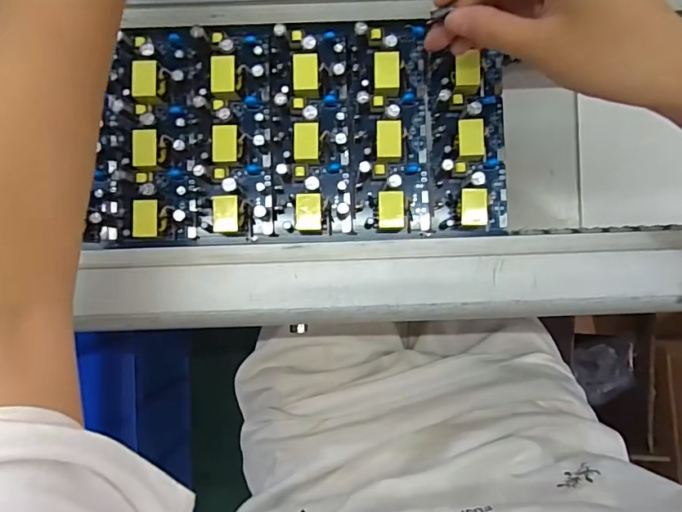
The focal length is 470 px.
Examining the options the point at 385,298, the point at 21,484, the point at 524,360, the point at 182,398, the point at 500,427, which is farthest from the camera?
the point at 182,398

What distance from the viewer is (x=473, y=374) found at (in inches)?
16.09

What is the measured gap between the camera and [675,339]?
3.353 feet

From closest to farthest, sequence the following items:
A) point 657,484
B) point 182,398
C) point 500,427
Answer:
point 657,484 < point 500,427 < point 182,398

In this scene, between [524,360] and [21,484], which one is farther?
[524,360]

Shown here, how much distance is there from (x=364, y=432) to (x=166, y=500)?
20.0 centimetres

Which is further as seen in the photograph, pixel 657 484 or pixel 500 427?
pixel 500 427

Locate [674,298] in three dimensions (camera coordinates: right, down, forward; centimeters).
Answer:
(19.6, 2.5, 27.5)

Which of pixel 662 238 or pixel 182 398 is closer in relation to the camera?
pixel 662 238

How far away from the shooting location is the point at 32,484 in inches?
6.10

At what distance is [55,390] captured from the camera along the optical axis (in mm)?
195

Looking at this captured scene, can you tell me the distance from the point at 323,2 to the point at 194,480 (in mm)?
980

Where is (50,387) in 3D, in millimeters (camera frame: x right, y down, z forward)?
(-120, 54, 193)

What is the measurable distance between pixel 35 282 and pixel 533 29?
0.250 meters

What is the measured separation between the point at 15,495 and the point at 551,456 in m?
0.368

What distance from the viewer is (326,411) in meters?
0.403

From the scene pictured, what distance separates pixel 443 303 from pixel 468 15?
0.155m

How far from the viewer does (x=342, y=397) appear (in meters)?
0.407

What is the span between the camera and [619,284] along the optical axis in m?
0.277

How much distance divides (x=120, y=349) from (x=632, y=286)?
669mm

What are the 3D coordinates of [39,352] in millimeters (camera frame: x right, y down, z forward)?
(-125, 40, 193)

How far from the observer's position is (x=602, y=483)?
324 millimetres

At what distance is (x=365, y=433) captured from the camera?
391 mm
